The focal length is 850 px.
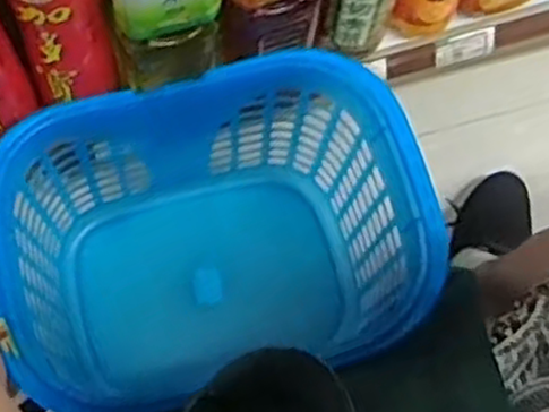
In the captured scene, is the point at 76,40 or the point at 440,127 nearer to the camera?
the point at 76,40

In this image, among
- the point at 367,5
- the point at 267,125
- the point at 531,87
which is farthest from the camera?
the point at 531,87

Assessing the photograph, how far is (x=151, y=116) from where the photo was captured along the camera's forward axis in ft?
2.831

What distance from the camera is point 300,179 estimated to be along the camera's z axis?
103.4 centimetres

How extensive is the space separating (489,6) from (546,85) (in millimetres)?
247

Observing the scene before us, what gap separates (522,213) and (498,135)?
21.0 centimetres

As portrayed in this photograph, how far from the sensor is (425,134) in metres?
1.220

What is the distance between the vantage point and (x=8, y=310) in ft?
2.450

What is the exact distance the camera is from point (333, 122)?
0.910 meters

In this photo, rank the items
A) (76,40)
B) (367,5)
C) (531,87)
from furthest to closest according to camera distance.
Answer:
(531,87), (367,5), (76,40)

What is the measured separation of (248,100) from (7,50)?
25.3 centimetres

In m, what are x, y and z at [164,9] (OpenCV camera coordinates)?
(-0.096, -0.171, 0.737)

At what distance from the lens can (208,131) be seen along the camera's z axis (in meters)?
0.927

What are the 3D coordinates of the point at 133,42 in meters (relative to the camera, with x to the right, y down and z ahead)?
(-0.131, -0.151, 0.779)

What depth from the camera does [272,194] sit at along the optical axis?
105.4 centimetres

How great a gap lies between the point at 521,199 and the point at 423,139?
0.234 metres

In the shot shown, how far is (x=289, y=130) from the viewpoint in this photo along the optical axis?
96.9cm

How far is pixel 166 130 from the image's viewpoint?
0.899 m

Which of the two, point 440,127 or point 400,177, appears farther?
point 440,127

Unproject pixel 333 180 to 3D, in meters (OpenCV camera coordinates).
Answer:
(0.067, -0.029, 0.984)

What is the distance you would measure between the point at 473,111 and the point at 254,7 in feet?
1.649

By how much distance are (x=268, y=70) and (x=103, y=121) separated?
0.173m
